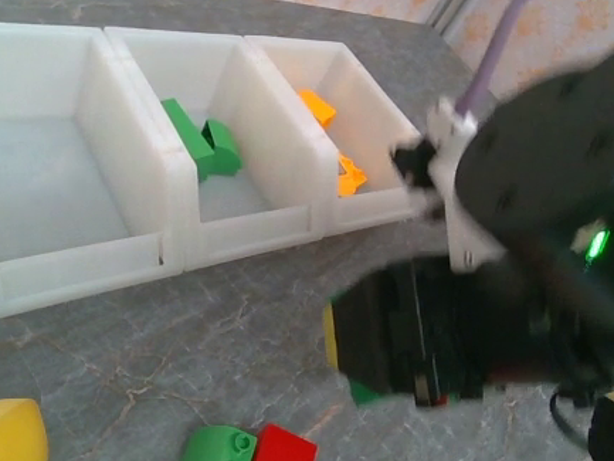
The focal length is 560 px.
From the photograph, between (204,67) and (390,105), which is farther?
(390,105)

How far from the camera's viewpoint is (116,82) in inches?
14.27

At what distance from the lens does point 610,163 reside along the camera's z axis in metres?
0.133

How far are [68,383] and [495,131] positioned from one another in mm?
261

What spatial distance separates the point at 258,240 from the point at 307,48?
0.702 feet

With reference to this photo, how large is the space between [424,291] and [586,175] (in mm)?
110

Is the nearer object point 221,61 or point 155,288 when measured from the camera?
point 155,288

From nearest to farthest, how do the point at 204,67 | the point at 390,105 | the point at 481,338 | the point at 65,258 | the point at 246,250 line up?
the point at 481,338
the point at 65,258
the point at 246,250
the point at 204,67
the point at 390,105

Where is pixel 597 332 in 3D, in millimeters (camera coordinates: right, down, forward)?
(101, 36, 194)

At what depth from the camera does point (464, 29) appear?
0.934 meters

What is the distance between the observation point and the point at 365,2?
0.849m

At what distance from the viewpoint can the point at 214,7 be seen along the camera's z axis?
645 mm

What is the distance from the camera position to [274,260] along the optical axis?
17.01 inches

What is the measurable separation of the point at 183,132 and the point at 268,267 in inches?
4.79

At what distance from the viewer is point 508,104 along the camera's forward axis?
0.567 ft

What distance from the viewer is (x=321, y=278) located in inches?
17.37

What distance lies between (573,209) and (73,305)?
294 millimetres

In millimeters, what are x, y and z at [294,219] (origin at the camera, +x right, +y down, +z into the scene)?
(-9, -8, 407)

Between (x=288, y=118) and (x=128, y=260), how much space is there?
0.168m

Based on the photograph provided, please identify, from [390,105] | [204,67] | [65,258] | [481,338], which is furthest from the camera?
[390,105]

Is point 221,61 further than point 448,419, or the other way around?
point 221,61

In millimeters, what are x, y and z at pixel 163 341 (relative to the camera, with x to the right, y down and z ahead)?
(-89, 69, 349)

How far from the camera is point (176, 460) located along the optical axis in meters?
0.308
